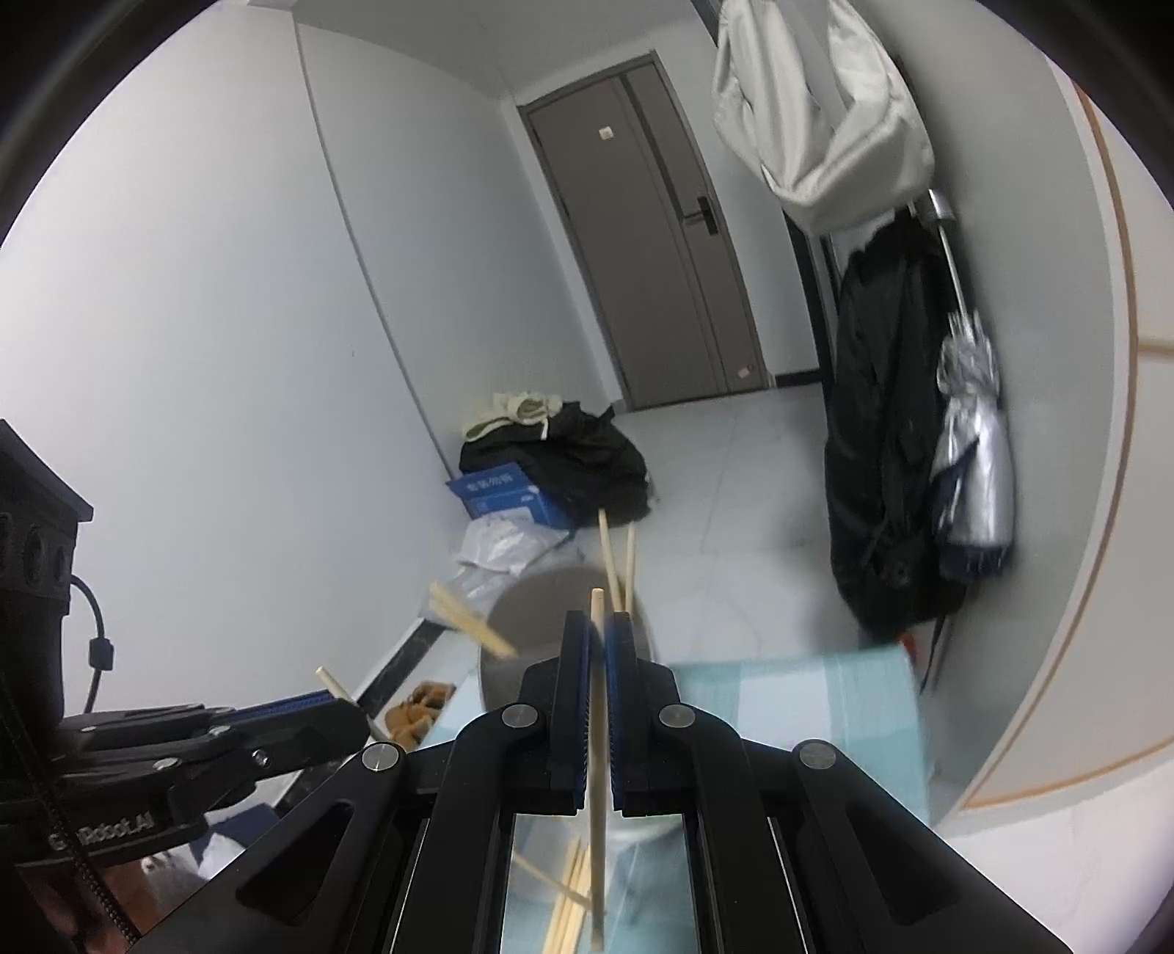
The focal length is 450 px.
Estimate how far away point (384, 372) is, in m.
1.209
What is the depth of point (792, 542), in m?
1.151
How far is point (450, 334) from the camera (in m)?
1.483
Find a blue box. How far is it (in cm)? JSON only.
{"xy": [499, 488], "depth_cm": 137.9}
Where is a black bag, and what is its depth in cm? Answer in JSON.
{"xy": [585, 461], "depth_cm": 139.2}
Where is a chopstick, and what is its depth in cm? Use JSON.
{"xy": [446, 604], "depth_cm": 25.8}
